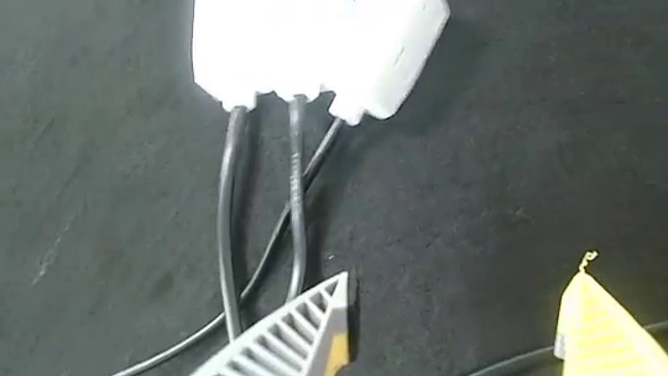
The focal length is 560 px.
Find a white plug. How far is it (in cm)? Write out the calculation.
Location: (400, 14)
Endpoints: (347, 24), (425, 63)
Size in pixels = √((425 − 347)² + (63 − 24)²) = 87 px
Physical size ≈ 3.1 cm
Depth = focal length × physical size ÷ size in pixels = 560 × 3.1 ÷ 87 = 20.0 cm
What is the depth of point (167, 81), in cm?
23.5
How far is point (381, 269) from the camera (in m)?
0.190
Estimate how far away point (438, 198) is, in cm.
19.2
